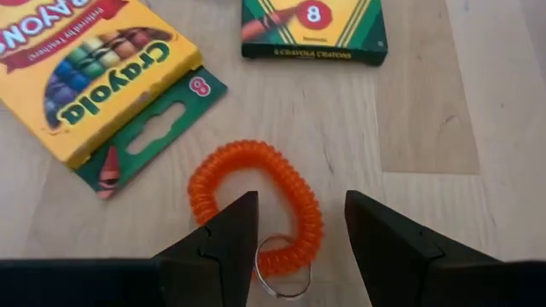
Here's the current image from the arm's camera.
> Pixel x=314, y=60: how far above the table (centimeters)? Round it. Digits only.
0
